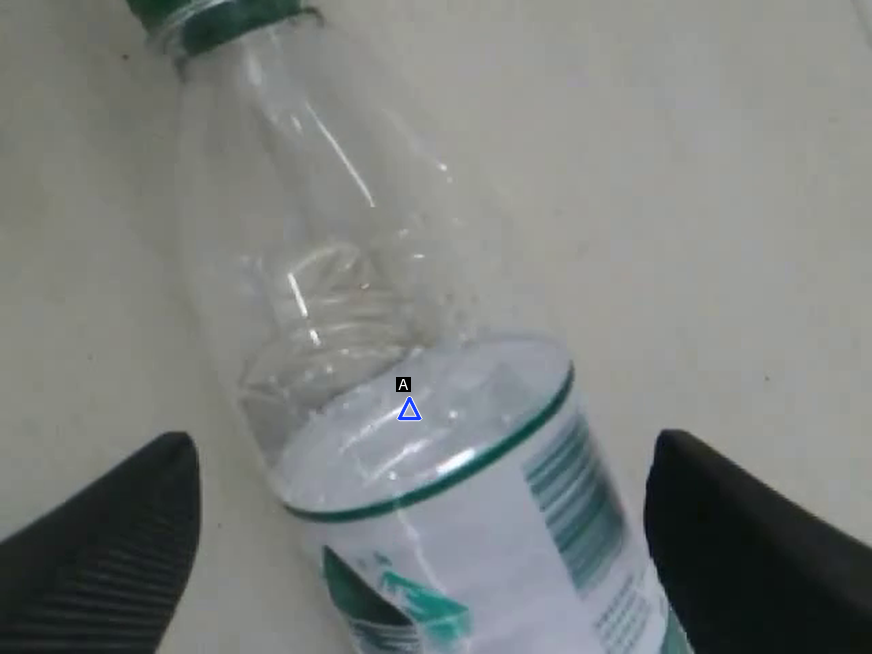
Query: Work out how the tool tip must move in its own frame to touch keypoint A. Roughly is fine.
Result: 4 mm left, 14 mm up and 0 mm back in the gripper frame.
